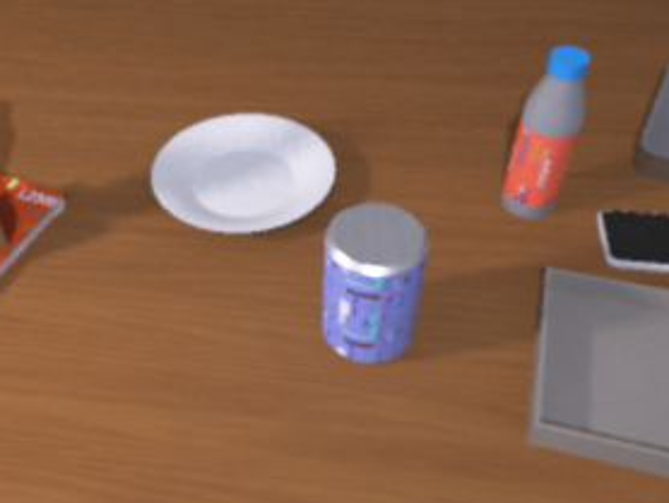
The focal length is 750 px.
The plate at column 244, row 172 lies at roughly 75.4cm from the camera.
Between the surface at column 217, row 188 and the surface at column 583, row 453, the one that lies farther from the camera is the surface at column 217, row 188.
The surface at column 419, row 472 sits 53.6cm from the camera.
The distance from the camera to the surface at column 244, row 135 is 78.5cm.
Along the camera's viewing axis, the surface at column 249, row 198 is 72.6cm out.
